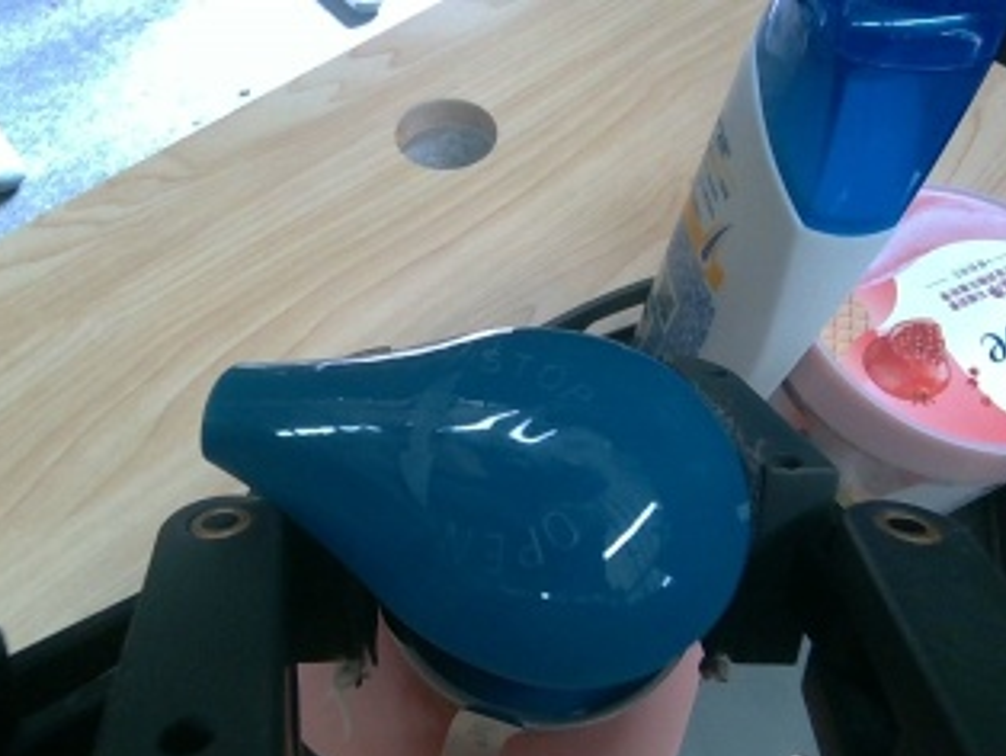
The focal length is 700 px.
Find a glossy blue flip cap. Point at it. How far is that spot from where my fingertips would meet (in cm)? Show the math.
Where the fingertips would meet: pixel (517, 431), depth ≈ 11.4 cm
Glossy blue flip cap: pixel (501, 466), depth ≈ 6.9 cm
Ahead = object depth - fingertip depth = 6.9 - 11.4 = -4.5 cm
Right of the fingertips ≈ -0.5 cm
Down from the fingertips ≈ 0.1 cm
Total distance = √(ahead² + right² + down²) = √((-4.5)² + (-0.5)² + 0.1²) = 4.5 cm
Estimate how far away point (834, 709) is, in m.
0.070
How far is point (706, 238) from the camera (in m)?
0.172
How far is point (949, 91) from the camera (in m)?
0.119
